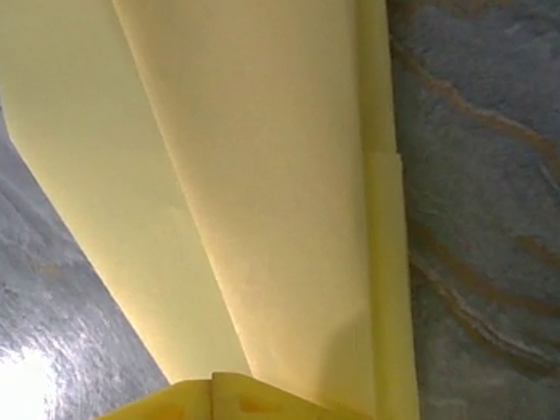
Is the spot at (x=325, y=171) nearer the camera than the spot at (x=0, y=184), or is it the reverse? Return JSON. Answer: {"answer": "spot at (x=325, y=171)"}
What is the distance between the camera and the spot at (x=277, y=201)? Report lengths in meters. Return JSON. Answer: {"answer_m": 0.089}
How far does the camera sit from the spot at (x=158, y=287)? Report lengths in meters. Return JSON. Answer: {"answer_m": 0.116}
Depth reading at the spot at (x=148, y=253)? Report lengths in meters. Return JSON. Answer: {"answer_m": 0.115}
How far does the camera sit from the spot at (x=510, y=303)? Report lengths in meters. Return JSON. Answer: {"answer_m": 0.077}
